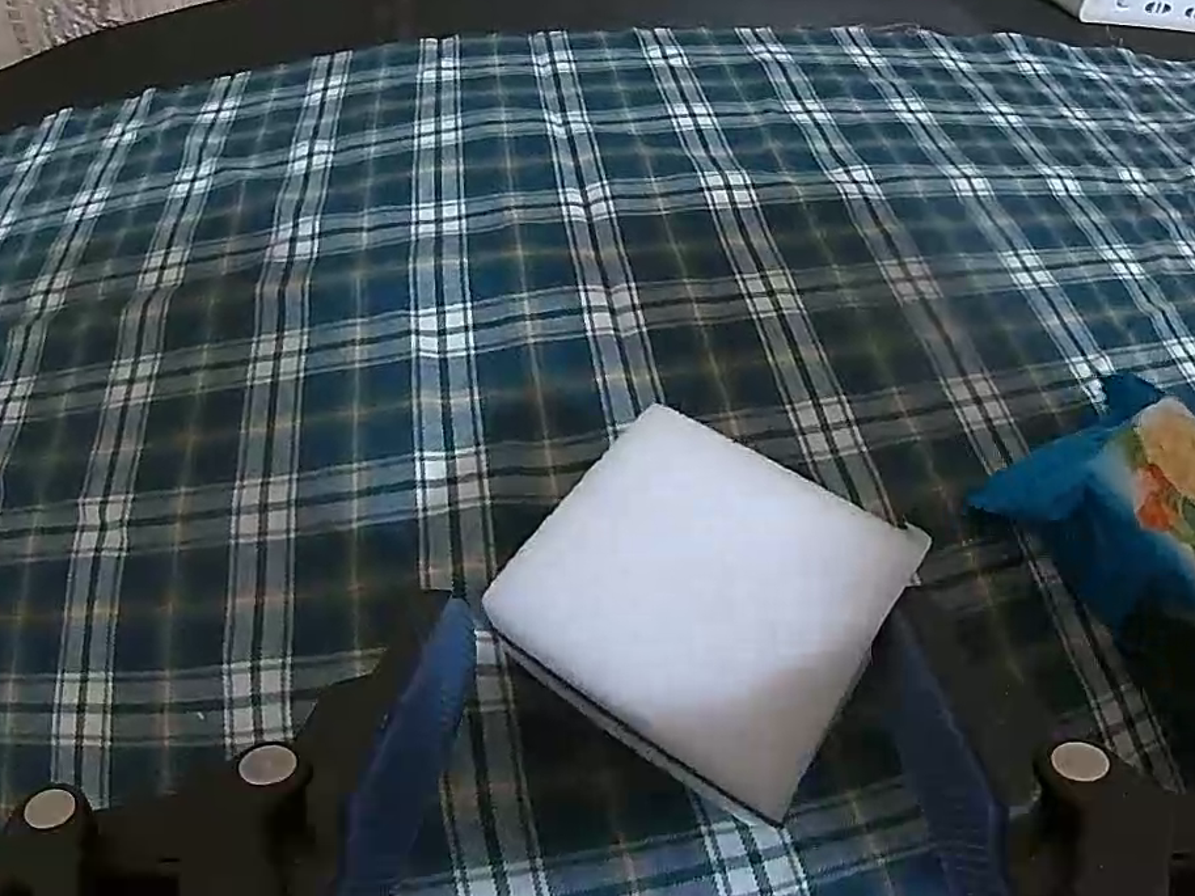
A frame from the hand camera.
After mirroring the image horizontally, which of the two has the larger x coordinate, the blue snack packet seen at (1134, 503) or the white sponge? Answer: the white sponge
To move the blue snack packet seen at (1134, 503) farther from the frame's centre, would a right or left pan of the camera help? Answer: left
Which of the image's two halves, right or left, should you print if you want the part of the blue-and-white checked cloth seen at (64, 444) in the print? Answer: left
